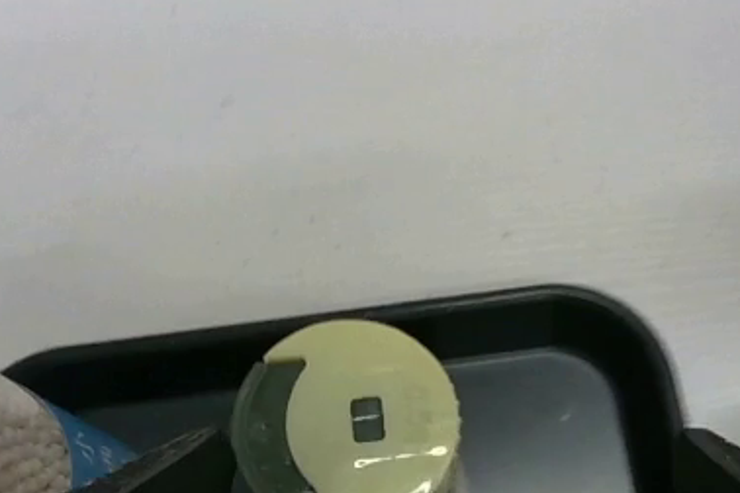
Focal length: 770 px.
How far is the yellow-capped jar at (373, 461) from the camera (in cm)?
15.8
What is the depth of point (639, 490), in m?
0.262
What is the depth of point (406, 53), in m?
0.327
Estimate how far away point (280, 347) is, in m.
0.166
